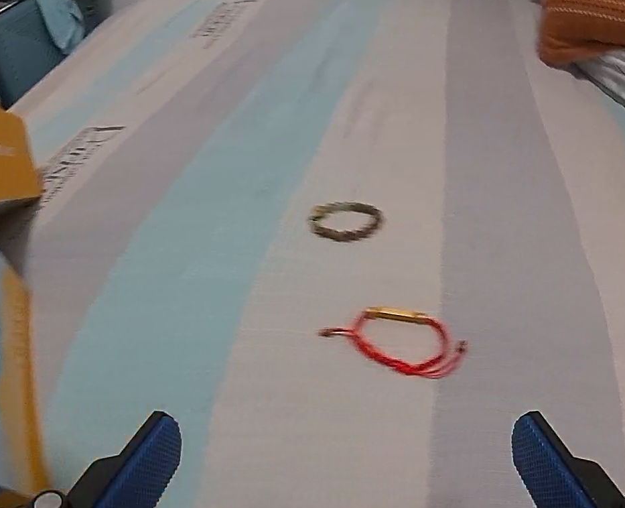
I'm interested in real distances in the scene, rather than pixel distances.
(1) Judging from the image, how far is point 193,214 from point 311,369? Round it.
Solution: 21 cm
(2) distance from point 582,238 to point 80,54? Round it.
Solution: Estimated: 115 cm.
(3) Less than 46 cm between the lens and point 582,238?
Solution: yes
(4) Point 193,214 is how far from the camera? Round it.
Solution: About 41 cm.
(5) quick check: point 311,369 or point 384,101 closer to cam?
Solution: It looks like point 311,369 is nearer.
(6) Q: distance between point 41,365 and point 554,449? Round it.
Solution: That's roughly 38 cm.
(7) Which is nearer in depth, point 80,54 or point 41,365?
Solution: Point 41,365 is nearer.
